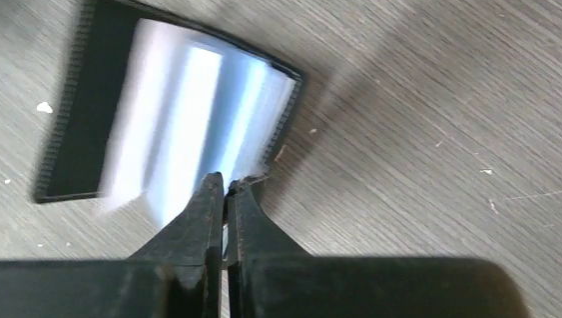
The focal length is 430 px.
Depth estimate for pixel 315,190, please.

24 cm

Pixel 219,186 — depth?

13 cm

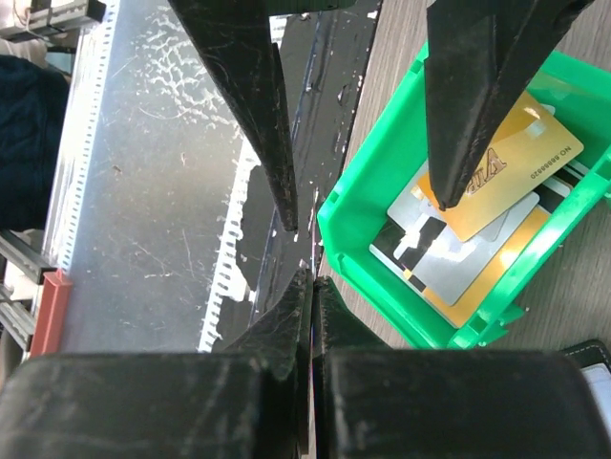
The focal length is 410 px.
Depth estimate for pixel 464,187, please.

15 cm

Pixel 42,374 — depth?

3 cm

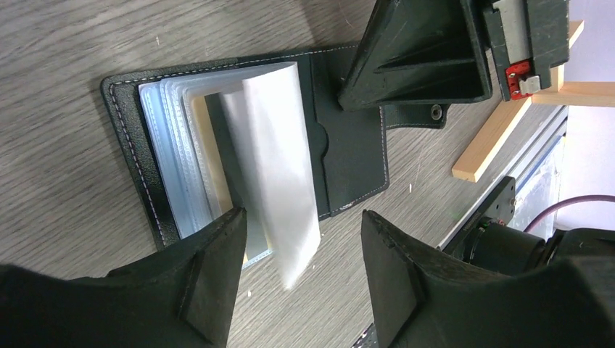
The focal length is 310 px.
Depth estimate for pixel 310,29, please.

17 cm

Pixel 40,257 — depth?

12 cm

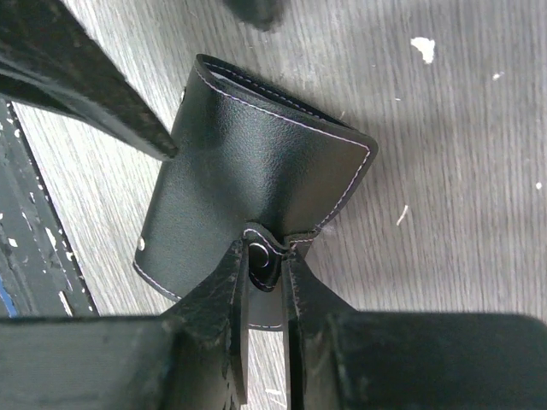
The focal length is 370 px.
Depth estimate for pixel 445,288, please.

16 cm

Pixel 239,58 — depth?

15 cm

